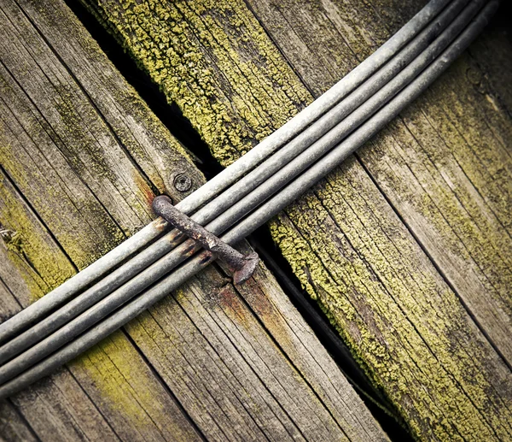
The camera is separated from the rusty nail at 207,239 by 7.8in.
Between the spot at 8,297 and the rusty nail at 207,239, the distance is 3.9in.
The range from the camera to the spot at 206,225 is 8.0in.
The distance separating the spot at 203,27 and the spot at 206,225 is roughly 3.8in.
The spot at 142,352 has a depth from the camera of 8.6in.
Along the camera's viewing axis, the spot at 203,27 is 8.6in out.
